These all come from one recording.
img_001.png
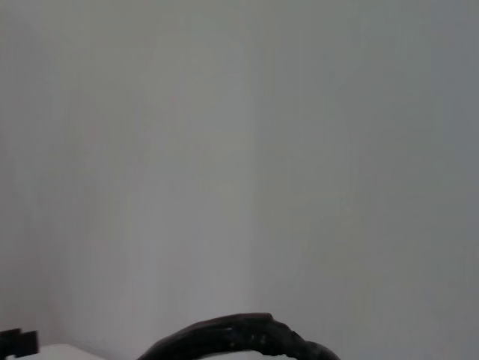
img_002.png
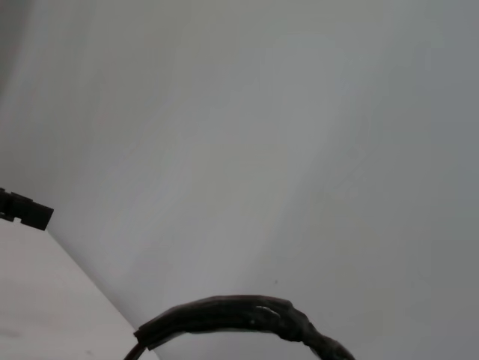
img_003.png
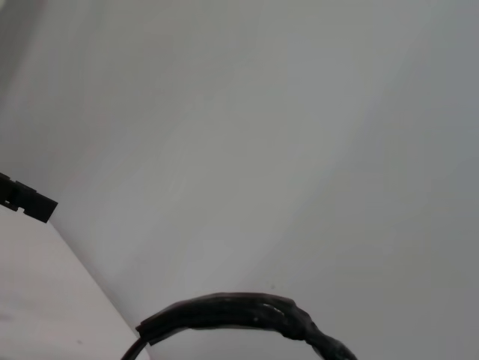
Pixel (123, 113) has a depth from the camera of seventy-three centimetres.
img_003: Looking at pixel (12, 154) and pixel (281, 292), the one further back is pixel (12, 154).
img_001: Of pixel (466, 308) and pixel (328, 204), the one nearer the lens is pixel (466, 308).
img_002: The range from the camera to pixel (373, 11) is forty-eight centimetres.
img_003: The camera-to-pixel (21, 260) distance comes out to fifty-nine centimetres.
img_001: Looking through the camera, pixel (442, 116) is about thirty-seven centimetres away.
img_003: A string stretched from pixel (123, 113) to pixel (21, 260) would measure twenty-seven centimetres.
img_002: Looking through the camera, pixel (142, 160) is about sixty-six centimetres away.
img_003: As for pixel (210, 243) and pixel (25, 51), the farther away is pixel (25, 51).
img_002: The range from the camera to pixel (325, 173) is forty-seven centimetres.
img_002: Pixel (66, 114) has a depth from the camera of eighty-three centimetres.
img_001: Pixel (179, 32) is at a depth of fifty-five centimetres.
